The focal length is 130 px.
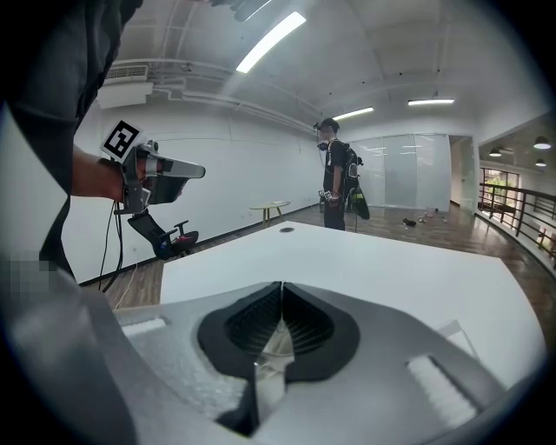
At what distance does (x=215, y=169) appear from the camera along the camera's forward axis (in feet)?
7.430

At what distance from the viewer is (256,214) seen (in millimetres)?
3051

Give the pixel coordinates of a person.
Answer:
(334, 175)

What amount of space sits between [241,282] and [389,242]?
0.420 m

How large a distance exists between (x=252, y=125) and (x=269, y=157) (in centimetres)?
86.4

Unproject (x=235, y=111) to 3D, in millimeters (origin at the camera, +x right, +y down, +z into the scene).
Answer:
(-1007, -2394, 2268)

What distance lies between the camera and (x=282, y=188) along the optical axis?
3480 millimetres

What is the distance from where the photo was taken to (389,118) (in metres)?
2.609

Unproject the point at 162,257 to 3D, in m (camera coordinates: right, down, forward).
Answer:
(-1.403, 0.406, 1.215)

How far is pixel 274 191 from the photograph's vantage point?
329.8 cm

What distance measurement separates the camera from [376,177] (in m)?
3.491

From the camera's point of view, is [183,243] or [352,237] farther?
[183,243]

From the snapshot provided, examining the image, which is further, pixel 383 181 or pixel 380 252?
pixel 383 181

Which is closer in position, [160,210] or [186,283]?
[186,283]

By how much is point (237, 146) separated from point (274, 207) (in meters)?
1.977

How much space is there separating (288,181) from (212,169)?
80.06 inches

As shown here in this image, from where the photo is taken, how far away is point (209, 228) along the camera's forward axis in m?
2.347

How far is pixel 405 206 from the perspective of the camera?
3.074 m
